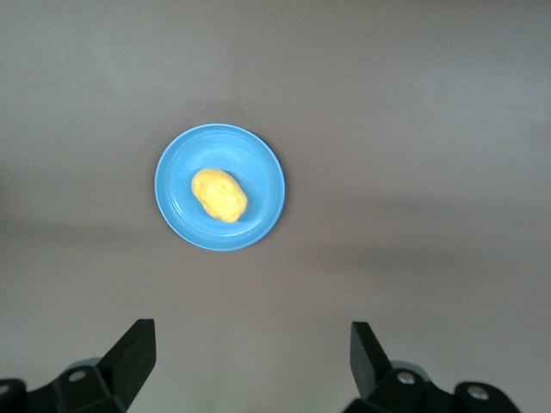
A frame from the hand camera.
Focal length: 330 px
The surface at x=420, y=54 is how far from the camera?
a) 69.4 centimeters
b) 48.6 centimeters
b
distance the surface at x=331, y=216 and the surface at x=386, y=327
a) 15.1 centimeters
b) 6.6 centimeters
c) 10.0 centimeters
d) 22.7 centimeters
d
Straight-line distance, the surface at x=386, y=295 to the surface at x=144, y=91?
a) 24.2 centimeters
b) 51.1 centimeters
b
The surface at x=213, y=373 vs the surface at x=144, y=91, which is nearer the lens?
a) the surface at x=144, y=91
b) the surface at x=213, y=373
a
